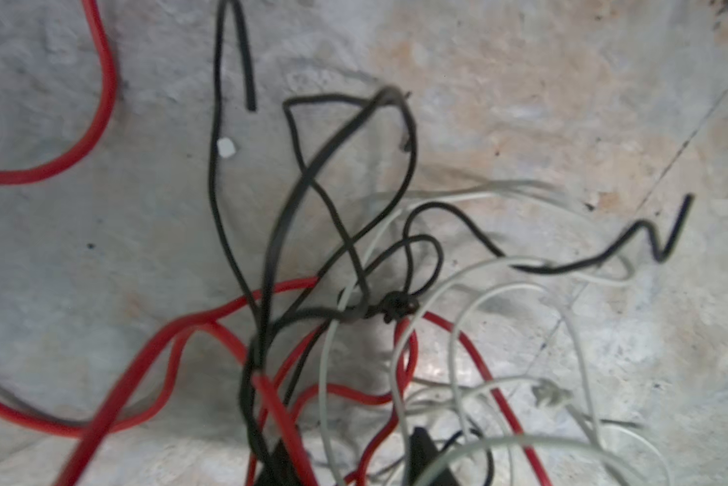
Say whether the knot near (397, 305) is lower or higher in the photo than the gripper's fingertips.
higher
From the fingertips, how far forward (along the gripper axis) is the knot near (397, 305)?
approximately 26 millimetres
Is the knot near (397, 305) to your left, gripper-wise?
nope
